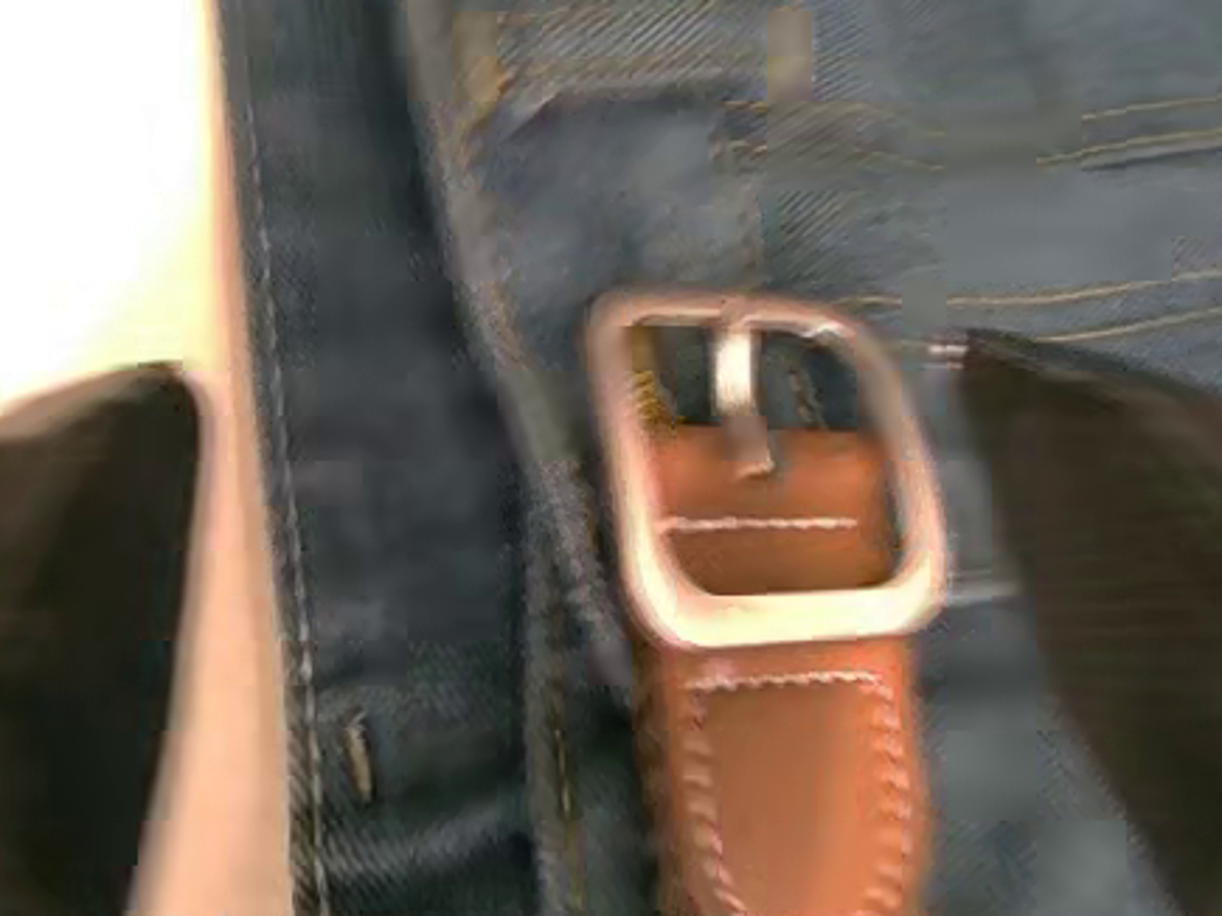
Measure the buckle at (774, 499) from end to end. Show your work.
True size ≈ 3.8 cm
Endpoints: (742, 295), (797, 642)
Size in pixels = sqrt((797 - 742)^2 + (642 - 295)^2) = 351 px
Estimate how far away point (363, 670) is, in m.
0.11
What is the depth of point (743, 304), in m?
0.12
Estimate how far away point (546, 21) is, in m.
0.14
